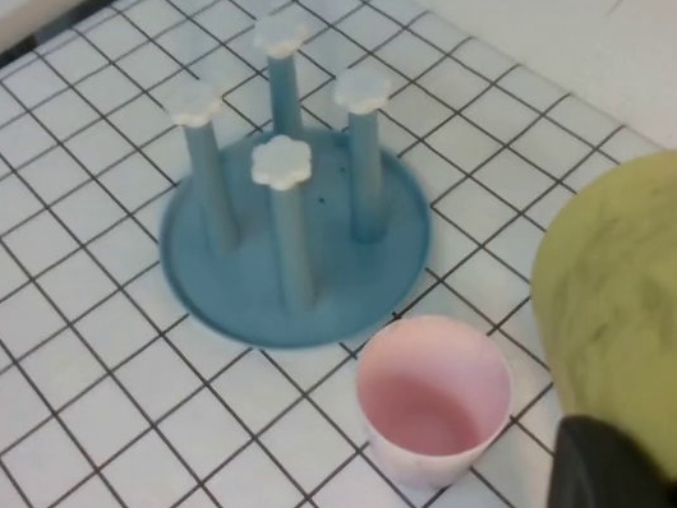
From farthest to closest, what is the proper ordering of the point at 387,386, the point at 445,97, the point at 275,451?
the point at 445,97, the point at 275,451, the point at 387,386

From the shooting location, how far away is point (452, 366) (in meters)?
0.421

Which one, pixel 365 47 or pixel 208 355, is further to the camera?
pixel 365 47

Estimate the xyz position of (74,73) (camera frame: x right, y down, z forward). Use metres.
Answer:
(-0.212, -0.145, 0.621)

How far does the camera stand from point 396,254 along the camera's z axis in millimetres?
521

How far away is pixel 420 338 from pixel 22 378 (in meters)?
0.253

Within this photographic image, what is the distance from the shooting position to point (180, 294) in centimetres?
50.6

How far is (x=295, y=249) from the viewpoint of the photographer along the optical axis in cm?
46.5

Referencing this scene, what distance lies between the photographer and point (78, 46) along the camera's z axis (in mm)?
639

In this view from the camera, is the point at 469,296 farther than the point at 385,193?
No

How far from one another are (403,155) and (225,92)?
0.151 m

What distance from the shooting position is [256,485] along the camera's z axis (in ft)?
1.438

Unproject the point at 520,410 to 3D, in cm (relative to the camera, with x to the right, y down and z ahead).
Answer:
(10.7, 9.2, 46.1)

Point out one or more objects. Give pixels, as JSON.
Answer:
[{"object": "yellow cup", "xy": [640, 289]}]

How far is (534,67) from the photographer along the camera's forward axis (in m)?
0.621

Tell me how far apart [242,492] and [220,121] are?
0.932ft

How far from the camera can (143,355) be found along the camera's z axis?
0.485m

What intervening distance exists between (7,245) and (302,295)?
0.214 meters
